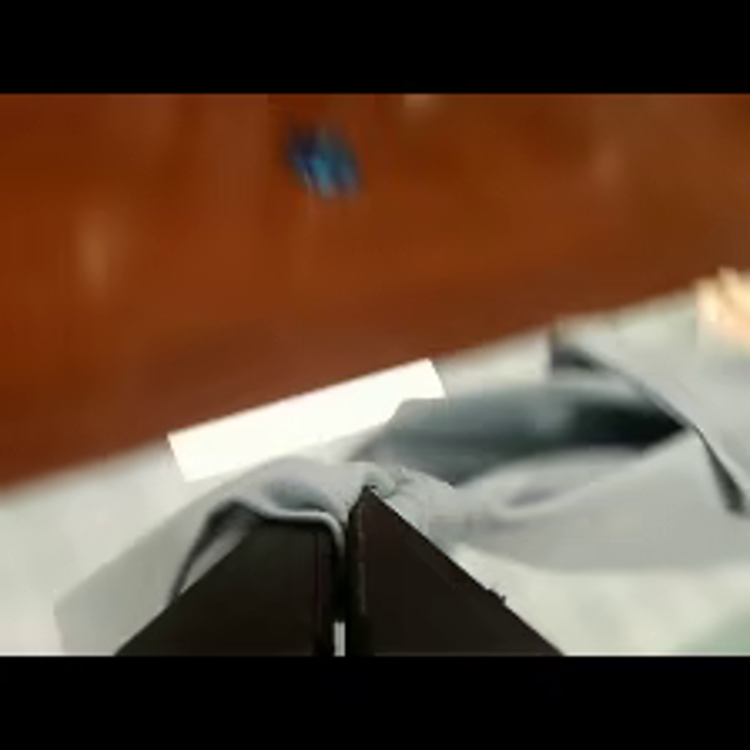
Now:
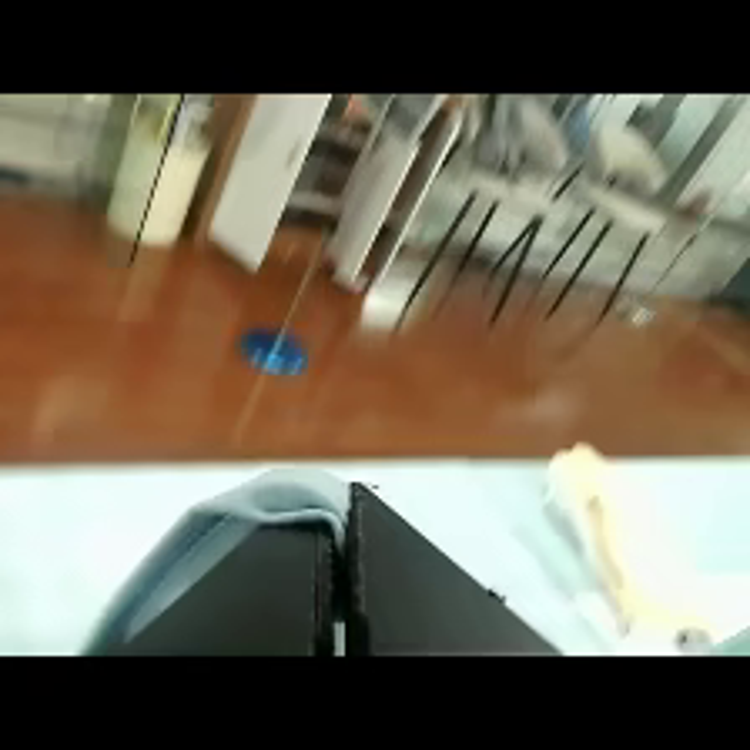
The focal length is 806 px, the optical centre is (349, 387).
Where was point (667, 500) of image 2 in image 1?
out of view
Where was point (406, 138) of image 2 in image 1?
out of view
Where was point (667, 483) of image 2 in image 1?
out of view
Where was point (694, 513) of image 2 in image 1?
out of view
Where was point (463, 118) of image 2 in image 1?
out of view
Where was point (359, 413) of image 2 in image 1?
[443, 243]
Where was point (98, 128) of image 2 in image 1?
out of view
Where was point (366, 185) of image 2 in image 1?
out of view
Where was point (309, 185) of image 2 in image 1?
out of view
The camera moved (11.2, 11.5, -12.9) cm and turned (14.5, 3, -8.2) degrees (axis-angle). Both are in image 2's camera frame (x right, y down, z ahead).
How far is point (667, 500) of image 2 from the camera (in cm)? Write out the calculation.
Match in image 1: out of view, so can't triangulate
Depth ≈ 135.3 cm
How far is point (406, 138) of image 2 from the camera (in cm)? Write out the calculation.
Match in image 1: out of view, so can't triangulate
Depth ≈ 196.0 cm
